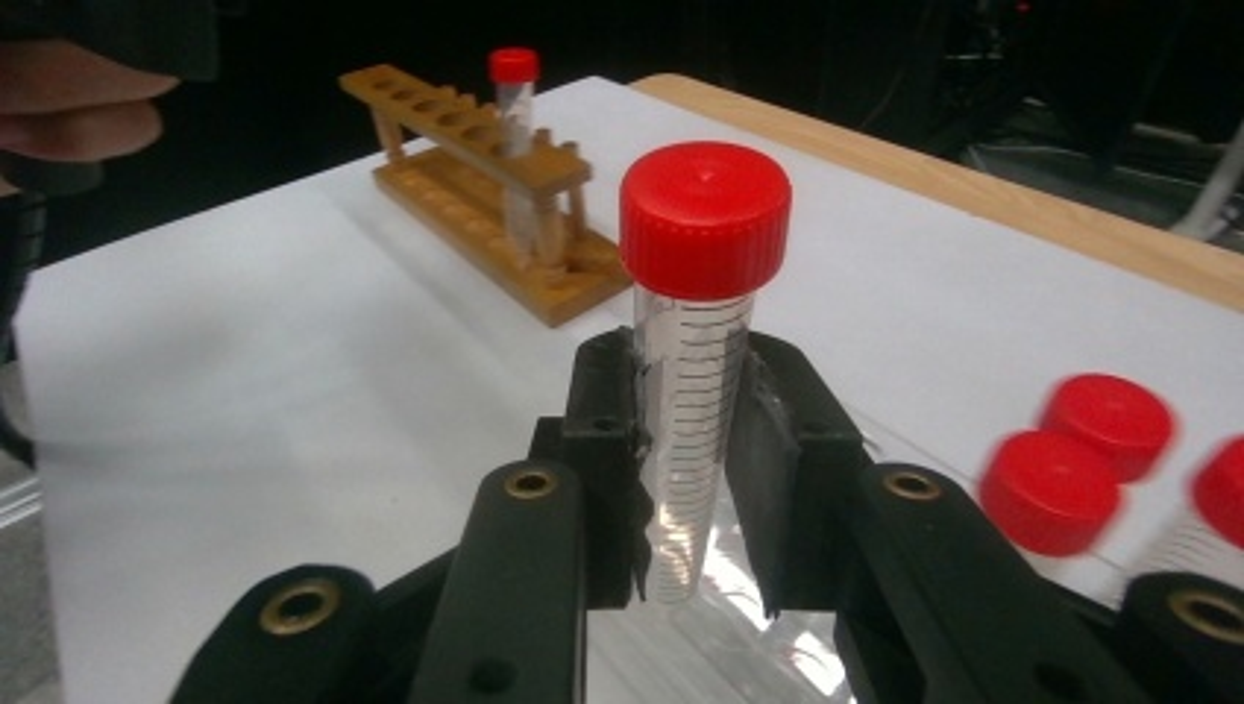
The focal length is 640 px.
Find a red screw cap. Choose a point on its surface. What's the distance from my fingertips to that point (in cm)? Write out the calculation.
Where the fingertips would meet: at (671, 388), depth ≈ 11.2 cm
Red screw cap: at (705, 189), depth ≈ 6.3 cm
Ahead = object depth - fingertip depth = 6.3 - 11.2 = -4.9 cm
Right of the fingertips ≈ 0.0 cm
Down from the fingertips ≈ -2.3 cm
Total distance = √(ahead² + right² + down²) = √((-4.9)² + 0.0² + (-2.3)²) = 5.4 cm
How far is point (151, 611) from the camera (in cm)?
24.1
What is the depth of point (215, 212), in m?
0.48
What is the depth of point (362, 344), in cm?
35.1
